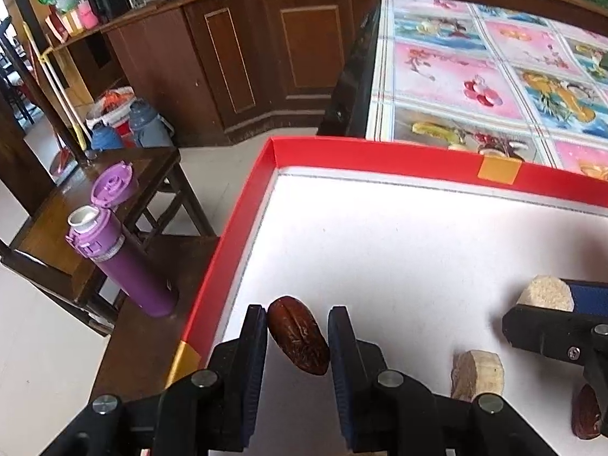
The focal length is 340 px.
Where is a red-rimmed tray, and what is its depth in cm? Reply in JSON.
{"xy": [409, 163], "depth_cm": 17.7}
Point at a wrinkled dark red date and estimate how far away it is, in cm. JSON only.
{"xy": [299, 342], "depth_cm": 11.0}
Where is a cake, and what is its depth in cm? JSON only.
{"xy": [545, 294], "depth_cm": 10.7}
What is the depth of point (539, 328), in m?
0.10
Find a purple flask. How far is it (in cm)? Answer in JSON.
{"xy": [118, 263], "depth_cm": 36.9}
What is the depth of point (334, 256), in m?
0.16
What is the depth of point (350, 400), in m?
0.07
